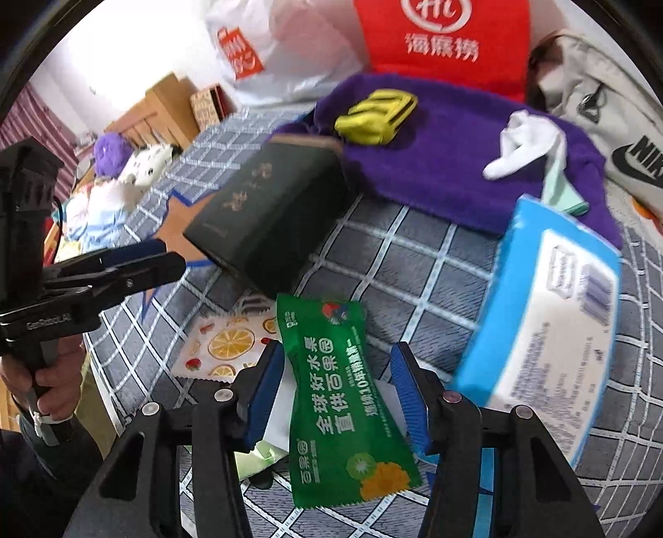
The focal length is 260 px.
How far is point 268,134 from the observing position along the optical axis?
0.312 metres

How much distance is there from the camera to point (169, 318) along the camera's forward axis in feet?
0.688

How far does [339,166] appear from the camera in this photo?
7.04 inches

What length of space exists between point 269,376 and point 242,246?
8.4cm

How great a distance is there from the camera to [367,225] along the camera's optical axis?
20.3cm

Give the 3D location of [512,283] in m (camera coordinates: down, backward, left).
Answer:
(0.001, -0.102, -0.085)

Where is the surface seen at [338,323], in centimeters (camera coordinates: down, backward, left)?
(2.4, -14.8, -0.1)

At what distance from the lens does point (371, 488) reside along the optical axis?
0.077 m

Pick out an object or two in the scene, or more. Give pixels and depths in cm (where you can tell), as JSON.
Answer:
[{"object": "flat green foil sachet", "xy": [344, 397], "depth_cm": 11.4}, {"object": "light blue tissue pack", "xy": [539, 331], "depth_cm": 8.8}, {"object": "citrus-printed white packet", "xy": [226, 348]}]

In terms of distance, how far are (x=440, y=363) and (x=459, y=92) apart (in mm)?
316

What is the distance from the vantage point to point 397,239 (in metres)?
0.191

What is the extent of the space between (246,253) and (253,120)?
333mm

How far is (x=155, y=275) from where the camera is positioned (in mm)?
122

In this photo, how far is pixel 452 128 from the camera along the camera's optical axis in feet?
0.767

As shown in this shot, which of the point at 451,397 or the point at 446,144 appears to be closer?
the point at 451,397

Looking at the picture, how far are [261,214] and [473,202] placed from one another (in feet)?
0.468

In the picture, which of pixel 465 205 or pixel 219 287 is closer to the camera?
pixel 465 205

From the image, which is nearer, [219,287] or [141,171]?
[219,287]
